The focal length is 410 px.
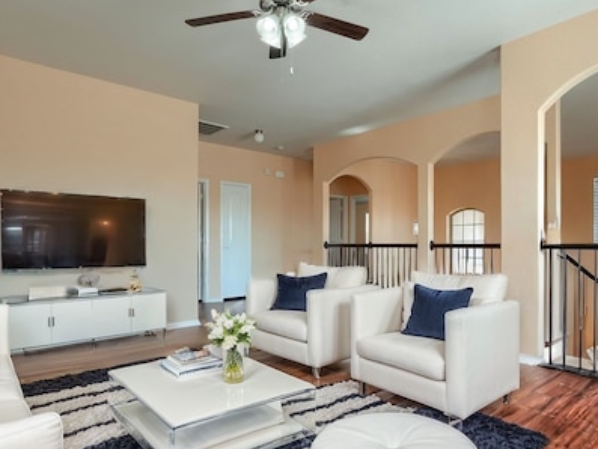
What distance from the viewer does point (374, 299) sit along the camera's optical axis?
282 cm

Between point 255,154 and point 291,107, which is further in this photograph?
point 255,154

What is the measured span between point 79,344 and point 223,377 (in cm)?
275

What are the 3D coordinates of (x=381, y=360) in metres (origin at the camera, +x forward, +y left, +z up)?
(2.53, -0.53, -0.87)

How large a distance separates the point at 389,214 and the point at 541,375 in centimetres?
513

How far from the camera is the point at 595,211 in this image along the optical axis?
6849 mm

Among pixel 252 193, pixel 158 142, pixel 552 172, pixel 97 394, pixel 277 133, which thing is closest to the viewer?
pixel 97 394

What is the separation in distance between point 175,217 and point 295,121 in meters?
2.06

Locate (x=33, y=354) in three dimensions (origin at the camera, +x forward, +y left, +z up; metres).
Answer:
(3.84, 2.38, -1.19)

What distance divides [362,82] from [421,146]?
1.47 m

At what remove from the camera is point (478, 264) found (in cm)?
799

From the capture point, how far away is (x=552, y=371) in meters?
3.08

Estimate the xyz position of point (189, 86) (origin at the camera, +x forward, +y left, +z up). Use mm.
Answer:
(4638, 1165, 1474)

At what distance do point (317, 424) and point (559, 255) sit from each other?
2.65 m

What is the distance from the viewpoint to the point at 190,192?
5167mm

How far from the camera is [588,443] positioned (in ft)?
6.42

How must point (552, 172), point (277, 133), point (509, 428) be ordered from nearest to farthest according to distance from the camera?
point (509, 428) → point (552, 172) → point (277, 133)

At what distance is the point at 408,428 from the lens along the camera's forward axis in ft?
4.64

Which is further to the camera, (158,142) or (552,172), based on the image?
(158,142)

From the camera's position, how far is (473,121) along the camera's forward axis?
4821mm

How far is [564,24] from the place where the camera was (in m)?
3.13

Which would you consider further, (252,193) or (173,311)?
(252,193)

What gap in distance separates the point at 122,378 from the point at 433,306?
1.88 meters
